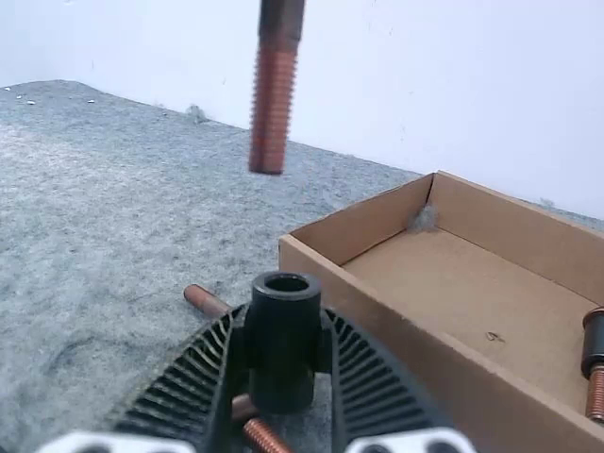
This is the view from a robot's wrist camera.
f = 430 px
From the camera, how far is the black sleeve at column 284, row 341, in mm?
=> 118 millimetres
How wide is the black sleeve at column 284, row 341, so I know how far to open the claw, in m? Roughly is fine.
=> 0.02 metres
